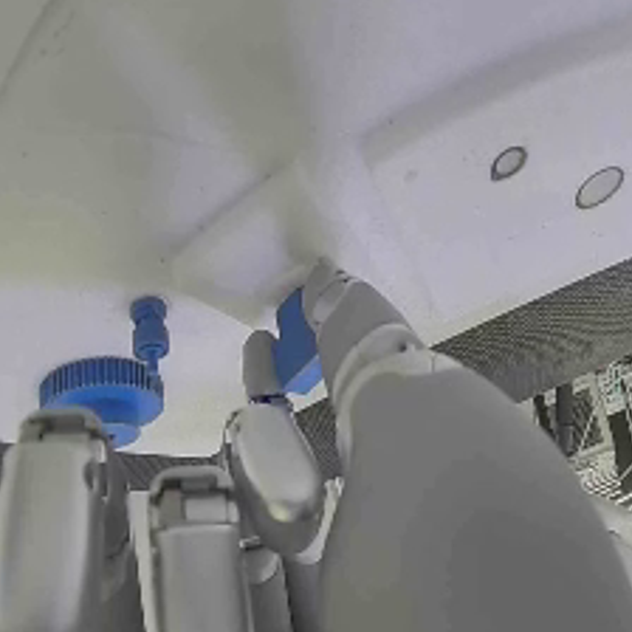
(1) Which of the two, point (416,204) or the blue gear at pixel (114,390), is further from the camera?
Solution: The blue gear at pixel (114,390).
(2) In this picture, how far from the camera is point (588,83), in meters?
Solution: 0.091 m.
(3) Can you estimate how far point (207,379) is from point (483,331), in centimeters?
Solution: 19.2 cm.
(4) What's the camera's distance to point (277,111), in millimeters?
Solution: 98 mm.
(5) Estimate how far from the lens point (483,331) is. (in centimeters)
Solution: 26.5 cm.
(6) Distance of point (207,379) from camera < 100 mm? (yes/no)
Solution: No.
